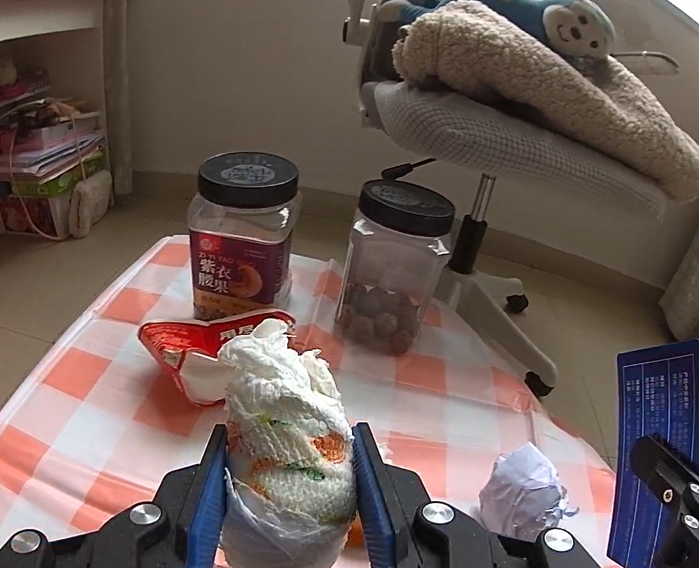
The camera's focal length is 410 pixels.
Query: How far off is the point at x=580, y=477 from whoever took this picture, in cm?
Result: 33.0 cm
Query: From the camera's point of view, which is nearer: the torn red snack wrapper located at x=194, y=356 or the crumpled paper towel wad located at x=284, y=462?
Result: The crumpled paper towel wad
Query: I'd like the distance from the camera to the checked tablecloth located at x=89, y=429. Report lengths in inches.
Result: 11.0 in
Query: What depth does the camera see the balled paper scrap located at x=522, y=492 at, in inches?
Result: 9.6 in
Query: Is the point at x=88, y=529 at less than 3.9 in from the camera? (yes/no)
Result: No
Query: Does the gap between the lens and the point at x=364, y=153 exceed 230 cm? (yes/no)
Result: No
